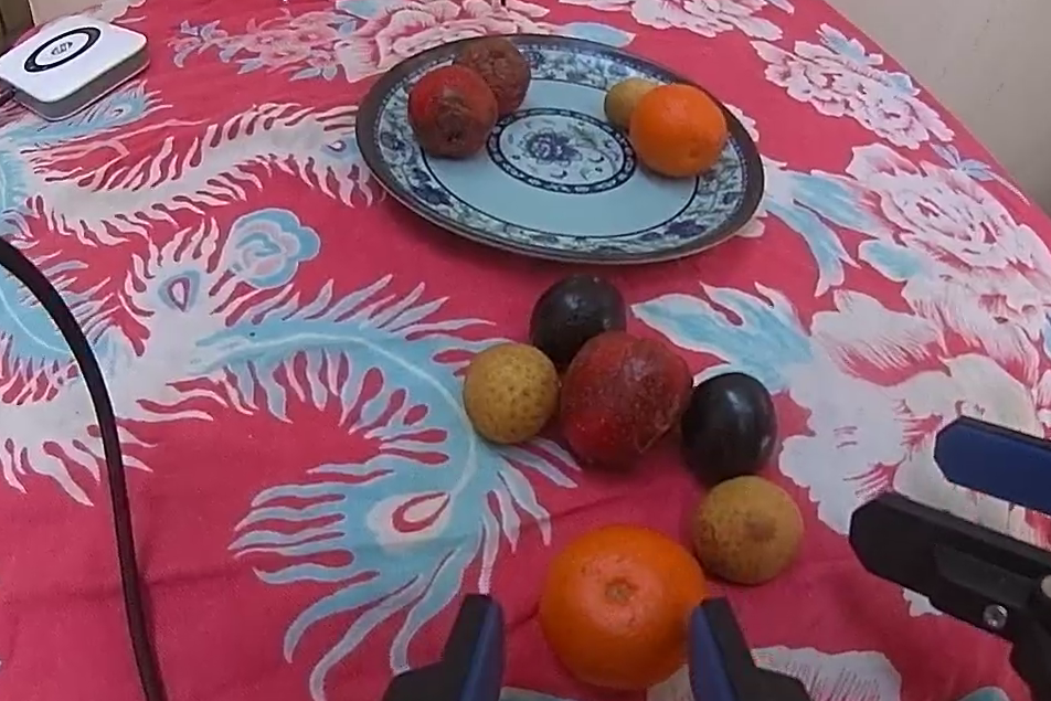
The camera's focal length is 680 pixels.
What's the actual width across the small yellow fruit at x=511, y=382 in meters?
0.022
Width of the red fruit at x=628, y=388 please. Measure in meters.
0.027
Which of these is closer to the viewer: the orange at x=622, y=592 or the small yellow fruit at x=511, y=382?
orange
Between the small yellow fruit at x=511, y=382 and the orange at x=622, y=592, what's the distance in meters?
0.056
